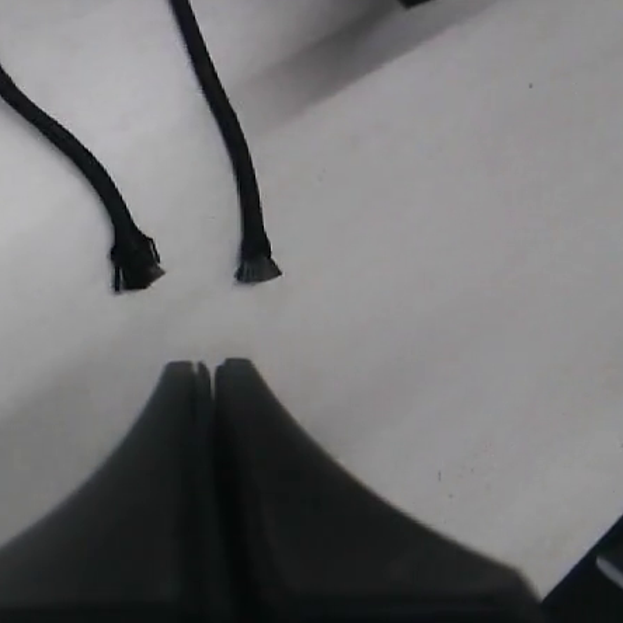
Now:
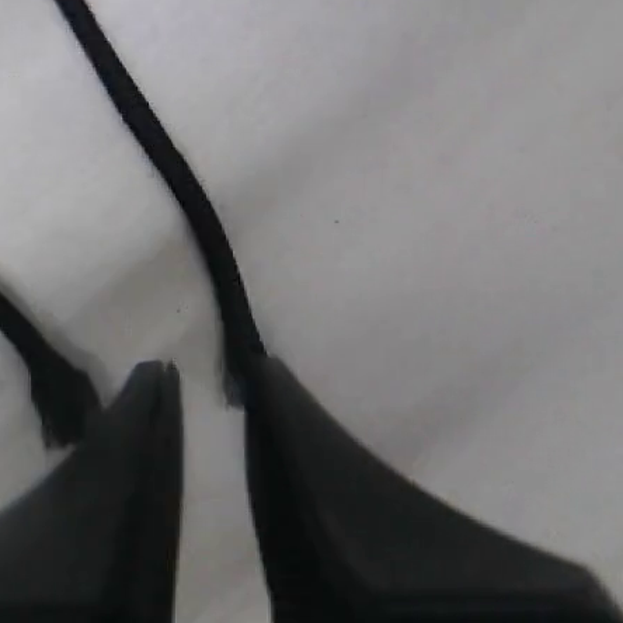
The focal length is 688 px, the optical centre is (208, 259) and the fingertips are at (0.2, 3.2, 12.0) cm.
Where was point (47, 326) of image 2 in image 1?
[131, 204]
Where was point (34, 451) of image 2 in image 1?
[105, 294]
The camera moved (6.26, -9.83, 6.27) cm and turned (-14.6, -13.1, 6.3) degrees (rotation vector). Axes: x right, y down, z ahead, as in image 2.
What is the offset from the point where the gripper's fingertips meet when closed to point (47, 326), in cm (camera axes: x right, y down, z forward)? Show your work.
In image 1: (131, 204)
Lens distortion: small
With the camera's turn undone = (131, 204) rotated by (14.6, 13.1, -6.3) degrees = (274, 20)
Shift in y = 20 - 326 = -306 px
Pixels from centre = 20 - 259 = -239 px
Depth = (focal length * move down - pixels from centre * move ahead) / shift = (688 * (-9.83) - (-239) * 6.27) / (-306) = (-6763.04 - (-1498.53)) / (-306) = -5264.51 / (-306) = 17.2 cm
Right of the camera = (x - centre x) * depth / focal length = (47 - 208) * 17.2 / 688 = -4.0 cm
Down from the camera = (y - centre y) * depth / focal length = (326 - 259) * 17.2 / 688 = 1.7 cm
From the fingertips = (right, down, depth) - fingertips = (-4.0, 1.7, 17.2) - (0.2, 3.2, 12.0) = (-4.2, -1.5, 5.2) cm
Would closing now pinch that exact spot? no
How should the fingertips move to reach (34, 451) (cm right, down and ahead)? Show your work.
In image 1: (105, 294)
Lens distortion: small
With the camera's turn undone = (105, 294) rotated by (14.6, 13.1, -6.3) degrees = (258, 119)
Shift in y = 119 - 451 = -332 px
Pixels from centre = 119 - 259 = -140 px
Depth = (focal length * move down - pixels from centre * move ahead) / shift = (688 * (-9.83) - (-140) * 6.27) / (-332) = (-6763.04 - (-877.8)) / (-332) = -5885.24 / (-332) = 17.7 cm
Right of the camera = (x - centre x) * depth / focal length = (34 - 208) * 17.7 / 688 = -4.5 cm
Down from the camera = (y - centre y) * depth / focal length = (451 - 259) * 17.7 / 688 = 4.9 cm
From the fingertips = (right, down, depth) - fingertips = (-4.5, 4.9, 17.7) - (0.2, 3.2, 12.0) = (-4.7, 1.7, 5.7) cm
Would closing now pinch that exact spot? no
